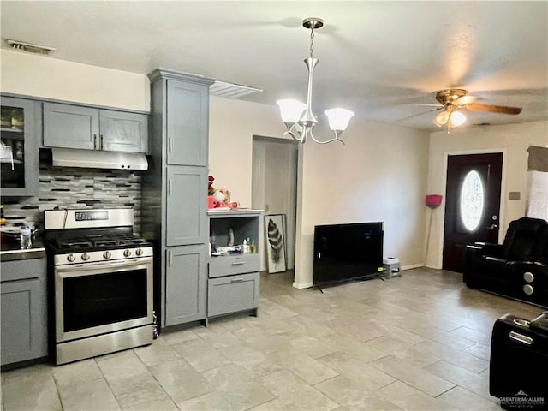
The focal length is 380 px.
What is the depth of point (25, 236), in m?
2.947
